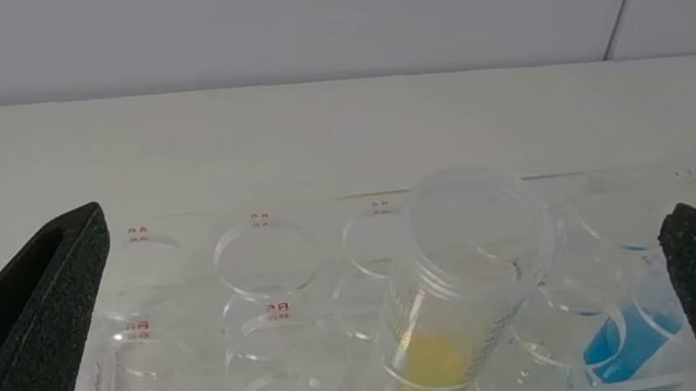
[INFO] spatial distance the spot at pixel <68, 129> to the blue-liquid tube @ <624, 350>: 28.8 centimeters
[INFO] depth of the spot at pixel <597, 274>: 27.9 centimeters
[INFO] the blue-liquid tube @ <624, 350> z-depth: 21.3 centimeters
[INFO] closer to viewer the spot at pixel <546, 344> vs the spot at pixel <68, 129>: the spot at pixel <546, 344>
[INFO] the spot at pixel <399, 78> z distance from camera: 41.8 centimeters
